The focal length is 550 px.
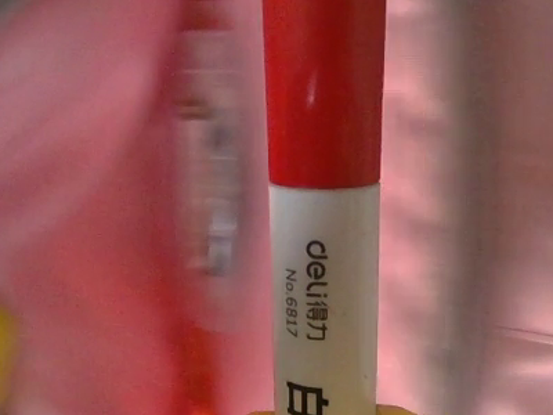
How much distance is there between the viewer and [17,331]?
0.574 ft

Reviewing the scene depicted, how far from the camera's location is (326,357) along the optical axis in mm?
70

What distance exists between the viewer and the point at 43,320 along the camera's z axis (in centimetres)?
17.8

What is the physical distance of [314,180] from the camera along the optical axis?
0.066m

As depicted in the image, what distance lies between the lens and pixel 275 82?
67 mm

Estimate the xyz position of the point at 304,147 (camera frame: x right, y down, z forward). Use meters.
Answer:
(0.003, -0.007, 0.066)

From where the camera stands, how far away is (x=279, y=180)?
69 millimetres

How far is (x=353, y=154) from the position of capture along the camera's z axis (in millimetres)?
66

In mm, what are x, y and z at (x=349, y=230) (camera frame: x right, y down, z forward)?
(9, 3, 67)

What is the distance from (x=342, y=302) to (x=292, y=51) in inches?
1.22

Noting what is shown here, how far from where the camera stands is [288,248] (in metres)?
0.069

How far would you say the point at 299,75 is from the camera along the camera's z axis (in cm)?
6.4

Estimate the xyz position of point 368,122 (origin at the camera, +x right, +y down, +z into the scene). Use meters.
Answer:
(0.011, -0.010, 0.066)
